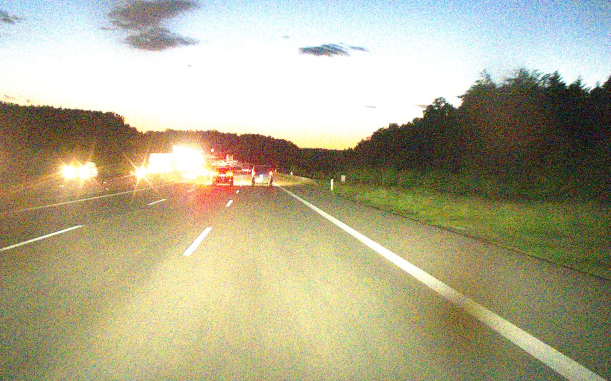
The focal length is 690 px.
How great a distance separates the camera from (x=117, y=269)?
35.4 ft

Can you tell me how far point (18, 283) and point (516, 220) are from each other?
15952mm

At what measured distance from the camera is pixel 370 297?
28.8 feet

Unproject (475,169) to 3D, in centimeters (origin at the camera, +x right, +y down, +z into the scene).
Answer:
(1221, -148, 5024)

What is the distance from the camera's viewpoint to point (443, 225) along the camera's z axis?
73.8ft

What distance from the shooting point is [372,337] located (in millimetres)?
6642

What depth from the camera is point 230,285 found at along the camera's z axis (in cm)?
956

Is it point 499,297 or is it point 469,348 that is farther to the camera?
point 499,297

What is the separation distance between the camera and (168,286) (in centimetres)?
927

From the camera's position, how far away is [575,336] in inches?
275

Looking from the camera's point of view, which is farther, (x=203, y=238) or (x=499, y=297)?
(x=203, y=238)

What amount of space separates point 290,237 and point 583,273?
7105 mm

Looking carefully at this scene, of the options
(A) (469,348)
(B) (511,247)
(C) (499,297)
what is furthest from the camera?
(B) (511,247)

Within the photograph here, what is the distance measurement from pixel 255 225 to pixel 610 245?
32.0 feet

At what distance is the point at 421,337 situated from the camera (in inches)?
263

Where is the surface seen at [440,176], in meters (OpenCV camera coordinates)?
(9.67, -0.97, 49.88)

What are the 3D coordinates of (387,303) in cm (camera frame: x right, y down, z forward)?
(98, 130, 840)

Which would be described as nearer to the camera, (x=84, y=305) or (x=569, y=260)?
(x=84, y=305)

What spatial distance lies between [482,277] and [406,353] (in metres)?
5.10

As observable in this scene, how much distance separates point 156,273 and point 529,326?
18.6 ft

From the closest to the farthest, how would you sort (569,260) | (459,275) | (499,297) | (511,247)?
(499,297) < (459,275) < (569,260) < (511,247)

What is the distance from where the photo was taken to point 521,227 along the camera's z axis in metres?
21.1

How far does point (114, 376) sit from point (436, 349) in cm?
283
